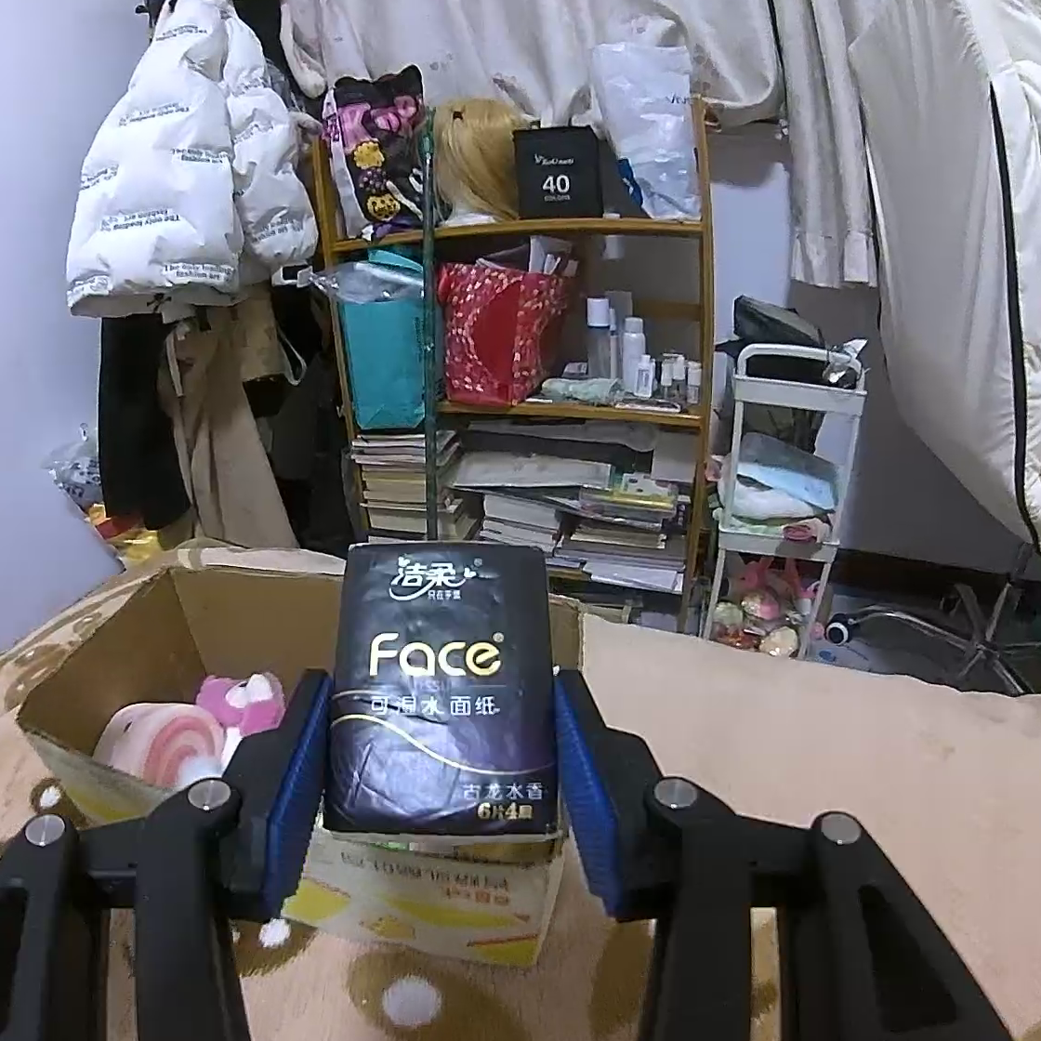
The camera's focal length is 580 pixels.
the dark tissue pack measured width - 4.3 centimetres
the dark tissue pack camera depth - 10.7 centimetres
